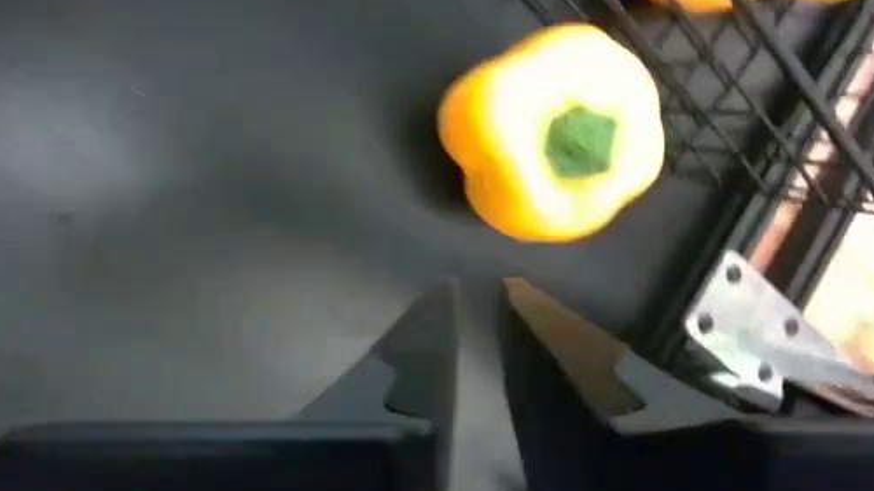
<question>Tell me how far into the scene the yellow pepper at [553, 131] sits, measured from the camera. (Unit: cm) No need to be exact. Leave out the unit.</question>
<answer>20</answer>
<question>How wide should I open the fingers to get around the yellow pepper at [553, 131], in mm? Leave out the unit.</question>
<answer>83</answer>
